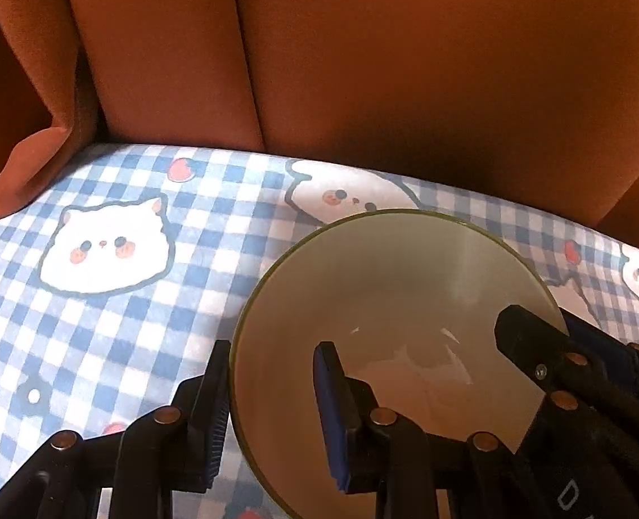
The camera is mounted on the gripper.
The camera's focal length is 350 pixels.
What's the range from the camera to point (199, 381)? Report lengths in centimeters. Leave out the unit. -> 9.0
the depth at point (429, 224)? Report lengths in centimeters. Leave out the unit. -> 13.4
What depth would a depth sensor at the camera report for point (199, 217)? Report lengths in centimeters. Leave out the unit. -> 22.0
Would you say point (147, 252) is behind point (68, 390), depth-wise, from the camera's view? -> yes
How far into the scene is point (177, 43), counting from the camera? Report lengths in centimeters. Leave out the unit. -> 16.3
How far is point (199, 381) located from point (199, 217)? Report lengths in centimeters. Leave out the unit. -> 15.1
